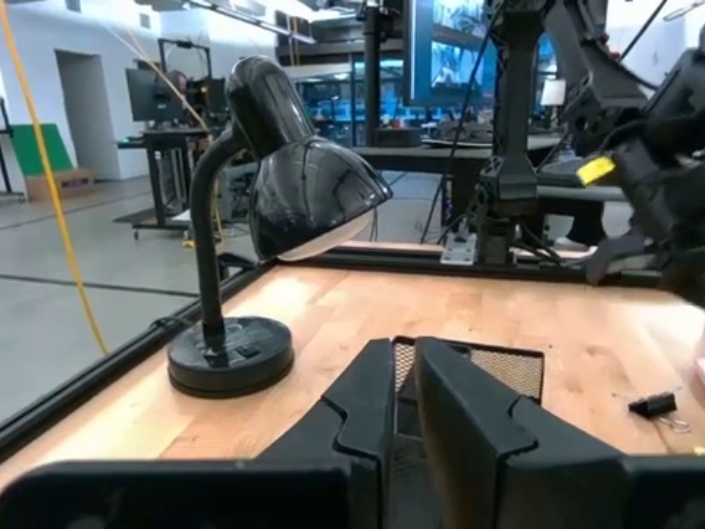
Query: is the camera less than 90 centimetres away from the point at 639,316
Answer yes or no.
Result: yes
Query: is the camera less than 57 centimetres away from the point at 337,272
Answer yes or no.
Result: no
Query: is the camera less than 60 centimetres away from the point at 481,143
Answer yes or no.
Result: no
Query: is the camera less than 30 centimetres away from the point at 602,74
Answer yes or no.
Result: no
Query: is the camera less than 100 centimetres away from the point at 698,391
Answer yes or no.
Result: yes
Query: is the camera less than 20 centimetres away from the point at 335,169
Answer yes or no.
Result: no
